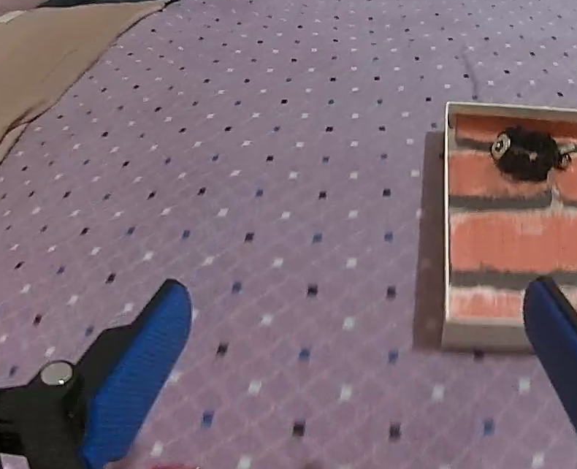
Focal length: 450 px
Prompt: How far from the camera would you say the surface at (112, 388) is? [mm] Answer in a sentence.
Response: The surface at (112, 388) sits about 81 mm away.

Prompt: distance between the surface at (355, 352) and the surface at (31, 134)? [mm] Answer in a sentence.
Response: It's about 514 mm.

Prompt: Depth to the surface at (278, 139), please. [mm] Tell me briefly.
Response: About 449 mm.

Prompt: Depth of the surface at (31, 134) from the viewer? [mm] Answer in a sentence.
Response: That's 537 mm.

Prompt: Which one is farther, camera-wise: the surface at (418, 153) or the surface at (509, 71)? Answer in a sentence.
Response: The farther one is the surface at (509, 71).

